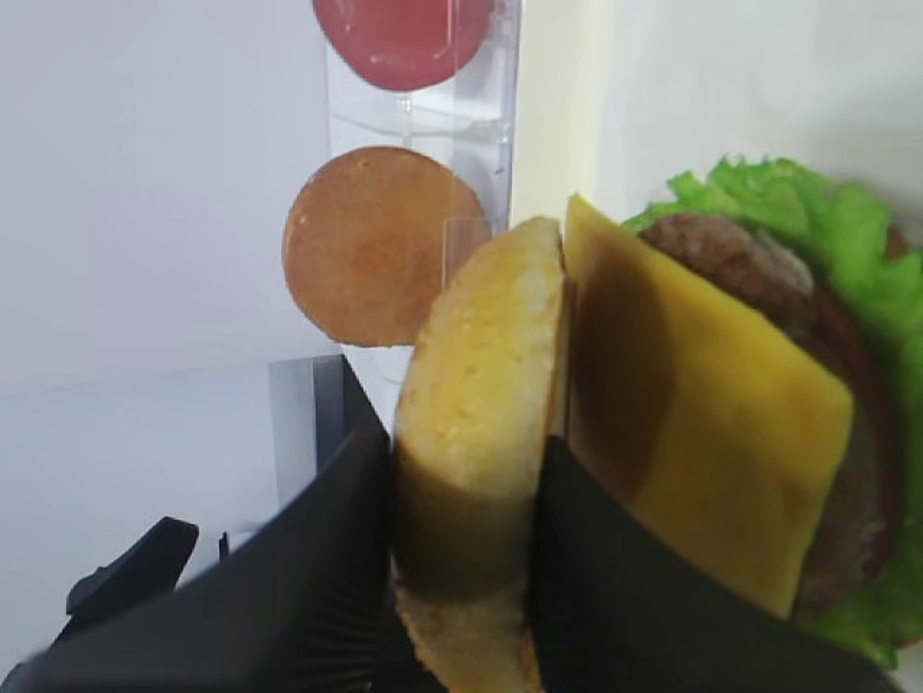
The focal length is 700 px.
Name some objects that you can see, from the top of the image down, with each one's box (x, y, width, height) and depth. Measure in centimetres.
1. red tomato slice: [314, 0, 179, 91]; 30.4 cm
2. clear plastic container: [327, 0, 195, 384]; 36.5 cm
3. brown burger patty: [283, 147, 202, 199]; 32.1 cm
4. green lettuce: [624, 159, 299, 509]; 13.1 cm
5. yellow cheese slice: [565, 198, 287, 420]; 12.8 cm
6. brown burger patty: [640, 214, 261, 405]; 12.3 cm

